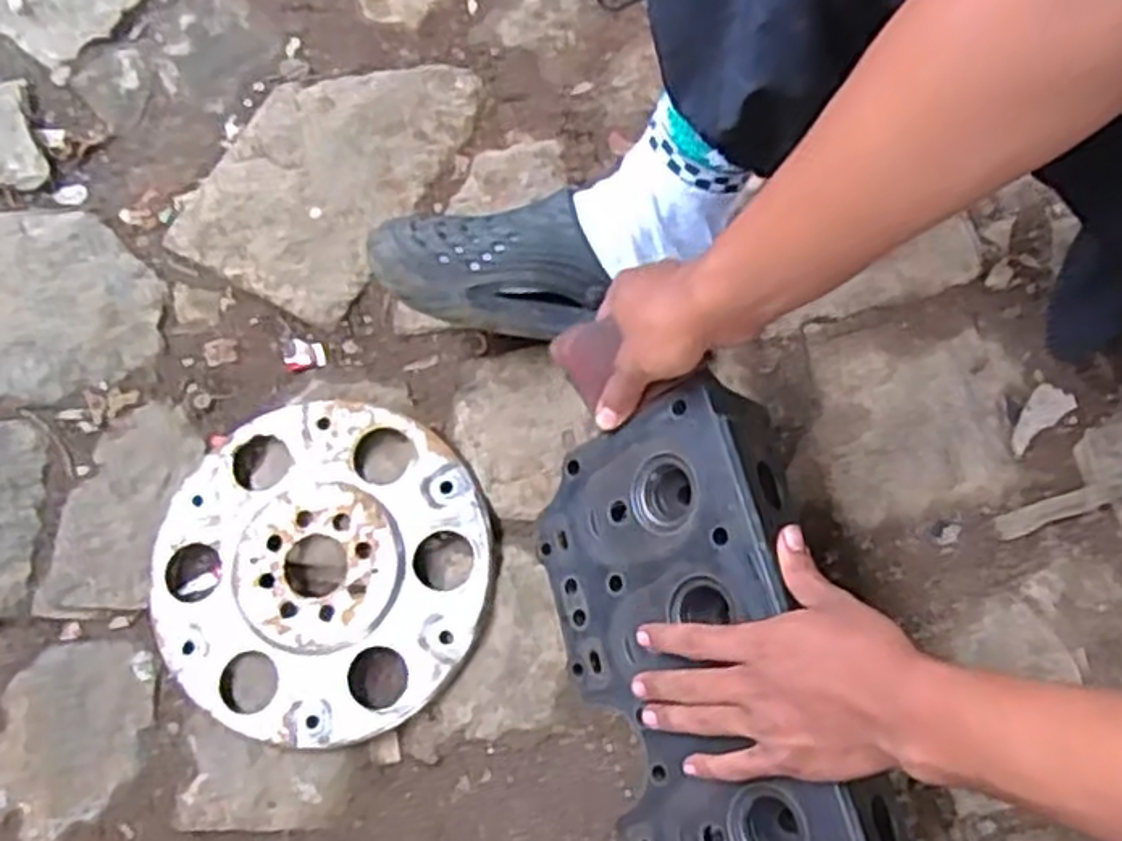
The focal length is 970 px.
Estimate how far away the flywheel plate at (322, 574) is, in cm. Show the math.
Edges: (151, 574), (496, 574)
True span ≈ 27.1 cm
Span in pixels = 496 - 151 = 345 px
Depth = focal length · true span / span in pixels = 970 · 27.1 / 345 = 76.2 cm
